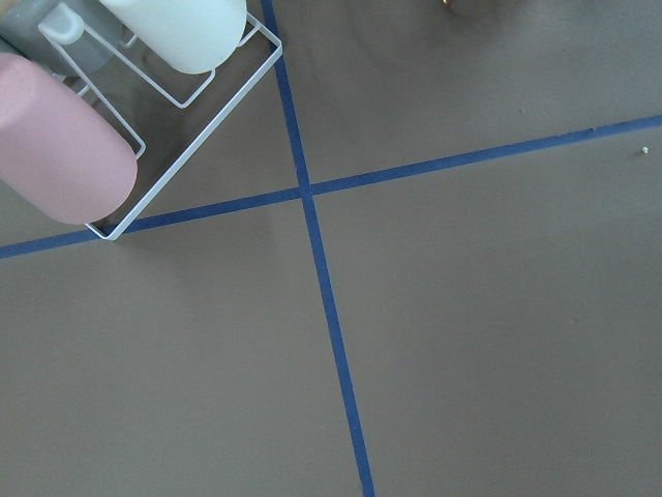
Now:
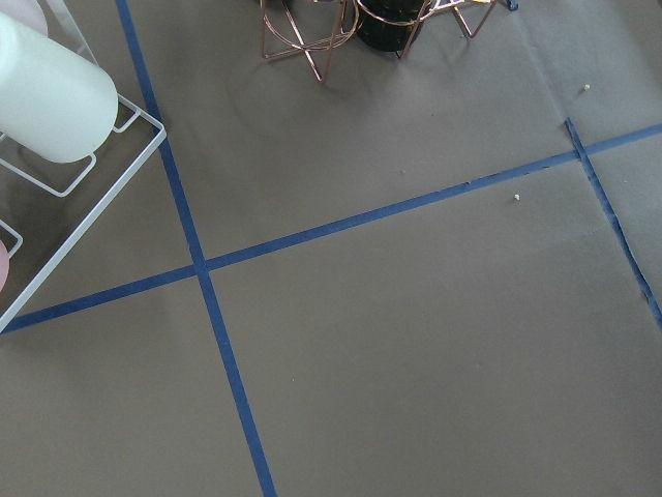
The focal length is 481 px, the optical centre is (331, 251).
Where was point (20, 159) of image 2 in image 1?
[144, 66]
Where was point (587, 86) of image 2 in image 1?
out of view
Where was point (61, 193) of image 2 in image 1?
[181, 104]
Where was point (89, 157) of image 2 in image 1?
[210, 72]
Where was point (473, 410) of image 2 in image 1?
[560, 364]
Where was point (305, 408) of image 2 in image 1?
[393, 338]
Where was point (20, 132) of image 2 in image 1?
[157, 40]
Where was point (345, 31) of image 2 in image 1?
out of view
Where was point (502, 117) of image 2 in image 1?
[643, 58]
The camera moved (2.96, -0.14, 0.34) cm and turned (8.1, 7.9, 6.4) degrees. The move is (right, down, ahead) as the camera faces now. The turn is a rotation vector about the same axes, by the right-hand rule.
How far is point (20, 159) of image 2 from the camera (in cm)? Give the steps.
Same point in image 1: (144, 66)
Lens distortion: small
Corrected for the turn = (144, 66) rotated by (-8.1, -7.9, -6.4) degrees = (56, 157)
Shift in x = 56 - 20 = 36 px
Pixels from centre = 56 - 331 = -275 px
Depth = (focal length * move right - pixels from centre * move ahead) / shift = (481 * 2.96 - (-275) * 0.34) / 36 = (1423.76 - (-93.5)) / 36 = 1517.26 / 36 = 42.1 cm
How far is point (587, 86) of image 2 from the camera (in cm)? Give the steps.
Same point in image 1: out of view, so can't triangulate
Depth by eye ≈ 52.3 cm
